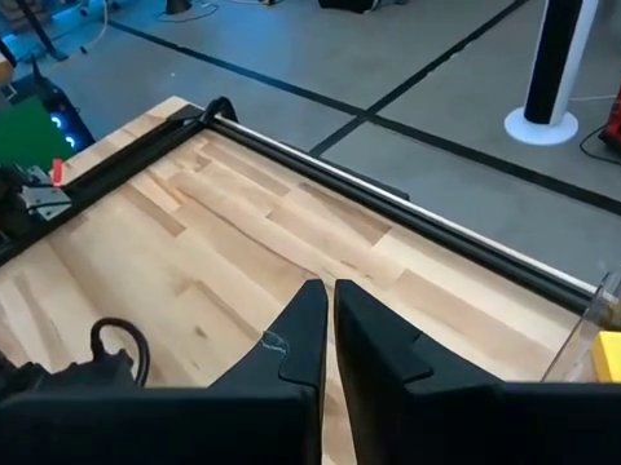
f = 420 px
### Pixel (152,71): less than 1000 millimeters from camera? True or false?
False

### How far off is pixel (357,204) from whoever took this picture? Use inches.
23.7 inches

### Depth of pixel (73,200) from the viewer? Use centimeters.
70.8 centimeters

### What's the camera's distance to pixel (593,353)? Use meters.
0.402 meters

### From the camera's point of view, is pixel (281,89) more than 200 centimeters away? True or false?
True

